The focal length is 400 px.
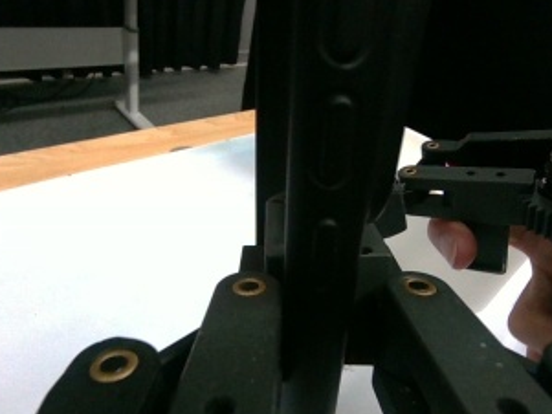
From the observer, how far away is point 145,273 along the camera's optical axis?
1.029 ft

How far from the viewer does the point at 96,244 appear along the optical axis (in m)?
0.33

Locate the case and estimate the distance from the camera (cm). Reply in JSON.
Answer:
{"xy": [334, 129], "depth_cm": 5.7}

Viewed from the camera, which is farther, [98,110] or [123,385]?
[98,110]

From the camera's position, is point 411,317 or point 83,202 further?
point 83,202

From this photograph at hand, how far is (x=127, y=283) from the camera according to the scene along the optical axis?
30.2 centimetres

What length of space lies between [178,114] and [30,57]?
2.286ft

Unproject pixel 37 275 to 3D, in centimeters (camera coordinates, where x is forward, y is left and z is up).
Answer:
(29.1, 17.6, -5.1)

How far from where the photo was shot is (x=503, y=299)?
14.58 inches

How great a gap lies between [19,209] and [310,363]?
1.160 ft

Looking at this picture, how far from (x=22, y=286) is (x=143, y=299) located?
0.278ft

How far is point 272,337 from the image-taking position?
61 millimetres

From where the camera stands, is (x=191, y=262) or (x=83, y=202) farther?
(x=83, y=202)

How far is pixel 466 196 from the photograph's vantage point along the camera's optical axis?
15.1cm

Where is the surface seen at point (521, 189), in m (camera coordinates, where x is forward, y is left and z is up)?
(0.142, -0.087, 0.006)

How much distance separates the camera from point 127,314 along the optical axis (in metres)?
0.28

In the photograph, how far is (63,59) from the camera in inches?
61.70

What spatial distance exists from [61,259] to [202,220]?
0.12 metres
